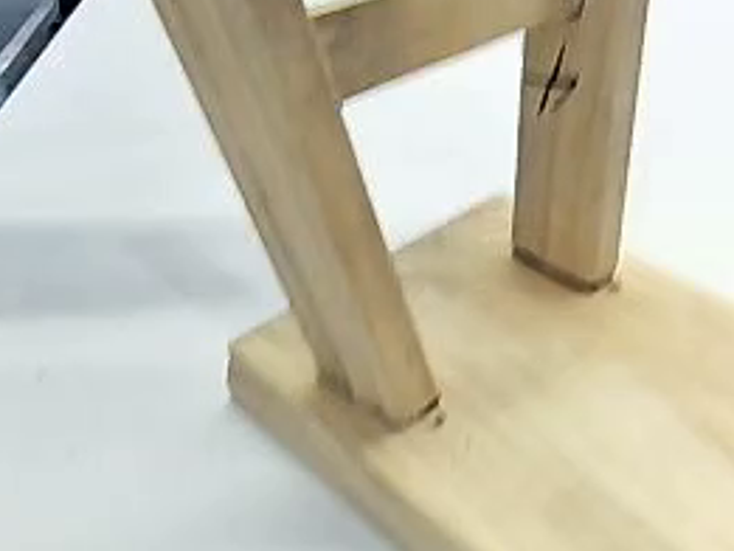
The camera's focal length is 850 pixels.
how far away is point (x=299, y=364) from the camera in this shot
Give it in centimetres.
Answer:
28.1 cm
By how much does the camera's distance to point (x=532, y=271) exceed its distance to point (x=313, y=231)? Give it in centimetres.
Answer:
10.6 cm
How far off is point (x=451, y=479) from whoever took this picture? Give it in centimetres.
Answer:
24.3 cm
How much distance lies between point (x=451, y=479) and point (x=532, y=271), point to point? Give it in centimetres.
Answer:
11.0 cm
